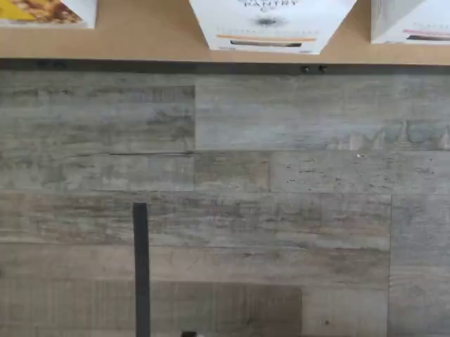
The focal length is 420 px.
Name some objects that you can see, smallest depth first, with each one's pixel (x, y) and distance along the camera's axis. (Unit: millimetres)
1. white cardboard box: [283, 26]; 359 mm
2. white cardboard box: [415, 22]; 365 mm

